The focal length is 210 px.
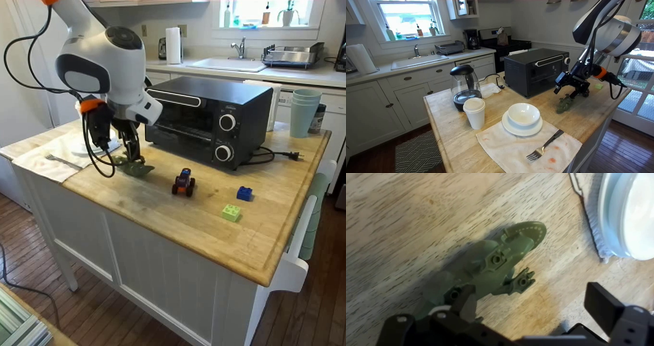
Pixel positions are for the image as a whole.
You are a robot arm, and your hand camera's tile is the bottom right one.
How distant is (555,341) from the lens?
0.310 feet

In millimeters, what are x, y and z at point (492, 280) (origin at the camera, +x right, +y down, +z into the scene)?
(-6, 17, 172)

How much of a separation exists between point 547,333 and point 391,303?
219 millimetres

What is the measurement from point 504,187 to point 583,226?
129 mm

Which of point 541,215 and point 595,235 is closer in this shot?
point 541,215

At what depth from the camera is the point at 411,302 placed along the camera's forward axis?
19.2cm

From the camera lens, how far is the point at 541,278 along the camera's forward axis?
0.884 feet

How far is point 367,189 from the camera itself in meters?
0.151

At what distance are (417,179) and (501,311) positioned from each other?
167 mm

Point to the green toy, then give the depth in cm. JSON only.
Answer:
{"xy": [488, 282], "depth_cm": 17.1}

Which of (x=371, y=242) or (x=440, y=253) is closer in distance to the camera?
(x=371, y=242)

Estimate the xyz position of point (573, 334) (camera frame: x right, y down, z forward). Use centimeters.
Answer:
(9.9, 10.2, 29.0)

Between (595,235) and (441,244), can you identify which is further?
(595,235)

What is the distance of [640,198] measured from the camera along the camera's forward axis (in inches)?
10.96

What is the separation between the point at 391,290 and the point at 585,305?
0.527 feet

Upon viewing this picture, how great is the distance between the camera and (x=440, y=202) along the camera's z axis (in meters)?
0.180

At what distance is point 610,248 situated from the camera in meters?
0.276

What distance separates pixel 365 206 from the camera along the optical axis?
0.153 meters
